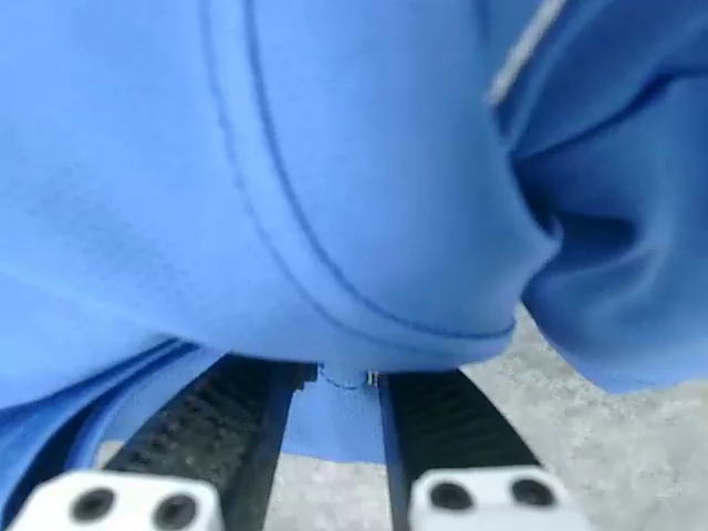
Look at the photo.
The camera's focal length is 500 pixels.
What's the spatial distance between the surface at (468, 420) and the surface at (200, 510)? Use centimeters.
Roughly 4.9 cm.

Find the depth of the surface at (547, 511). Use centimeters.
Roughly 7.3 cm.

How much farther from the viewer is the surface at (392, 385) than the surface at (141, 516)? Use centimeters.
Roughly 3.5 cm.

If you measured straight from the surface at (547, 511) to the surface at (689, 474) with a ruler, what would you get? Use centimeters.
Roughly 15.0 cm.

